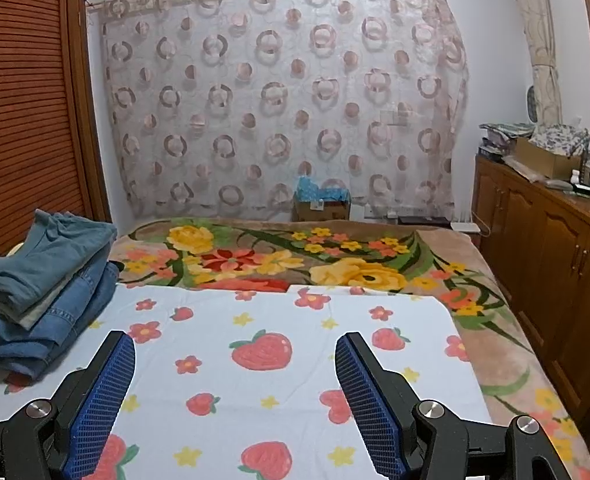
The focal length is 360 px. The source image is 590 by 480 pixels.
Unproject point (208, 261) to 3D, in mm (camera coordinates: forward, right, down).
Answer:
(1259, -304, 77)

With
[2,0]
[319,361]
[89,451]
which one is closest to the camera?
[89,451]

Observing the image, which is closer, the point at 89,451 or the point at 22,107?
the point at 89,451

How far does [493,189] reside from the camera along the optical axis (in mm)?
1845

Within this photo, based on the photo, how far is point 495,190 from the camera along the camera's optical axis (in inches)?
71.79

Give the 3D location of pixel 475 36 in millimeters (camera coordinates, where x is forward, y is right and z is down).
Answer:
(1740, 1137, -1201)

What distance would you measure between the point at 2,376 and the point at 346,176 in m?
2.016

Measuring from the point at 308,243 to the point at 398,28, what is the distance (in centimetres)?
141.5

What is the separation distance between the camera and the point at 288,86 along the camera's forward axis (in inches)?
78.53

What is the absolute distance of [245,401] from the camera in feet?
1.236

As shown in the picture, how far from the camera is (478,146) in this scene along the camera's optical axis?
1999mm

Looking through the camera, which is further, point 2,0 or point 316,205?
point 316,205

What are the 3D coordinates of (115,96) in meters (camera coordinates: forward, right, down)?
(2.081, -1.162, -0.979)

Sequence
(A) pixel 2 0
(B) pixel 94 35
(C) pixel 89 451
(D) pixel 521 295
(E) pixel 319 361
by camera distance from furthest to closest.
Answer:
(B) pixel 94 35 → (D) pixel 521 295 → (A) pixel 2 0 → (E) pixel 319 361 → (C) pixel 89 451

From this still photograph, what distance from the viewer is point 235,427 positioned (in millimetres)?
340

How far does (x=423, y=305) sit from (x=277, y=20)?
1.911 m

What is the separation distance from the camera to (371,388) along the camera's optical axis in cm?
9.0

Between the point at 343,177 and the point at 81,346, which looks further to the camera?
the point at 343,177

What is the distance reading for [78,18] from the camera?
1.109m

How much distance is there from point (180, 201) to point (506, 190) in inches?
78.61

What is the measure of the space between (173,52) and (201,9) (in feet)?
1.082

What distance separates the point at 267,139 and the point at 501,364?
177.6 centimetres

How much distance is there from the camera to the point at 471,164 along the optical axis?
6.702 ft
